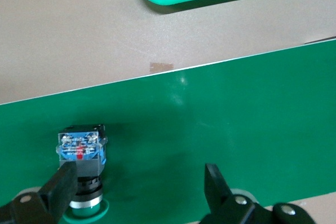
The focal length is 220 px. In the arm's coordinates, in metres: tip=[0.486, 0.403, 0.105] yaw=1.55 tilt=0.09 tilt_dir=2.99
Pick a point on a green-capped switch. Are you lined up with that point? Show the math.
Green-capped switch: at (81, 159)
Where the gripper would land: (144, 151)
Error right in the picture ~ -0.050 m
Error up in the picture ~ 0.003 m
Picture right, in the arm's axes = (cos(yaw), sin(yaw)) = (cos(1.55), sin(1.55)) = (0.021, 1.000)
Picture up, in the arm's axes = (-sin(yaw), cos(yaw)) = (-1.000, 0.021)
Move = error right * picture right + error up * picture up = -0.050 * (0.021, 1.000) + 0.003 * (-1.000, 0.021) = (-0.004, -0.050) m
Target = tip + move = (0.486, 0.403) + (-0.004, -0.050) = (0.482, 0.353) m
Distance to move = sqrt((-0.004)**2 + (-0.050)**2) = 0.050 m
Lined up (within 0.02 m)? 0.050 >= 0.02, so no
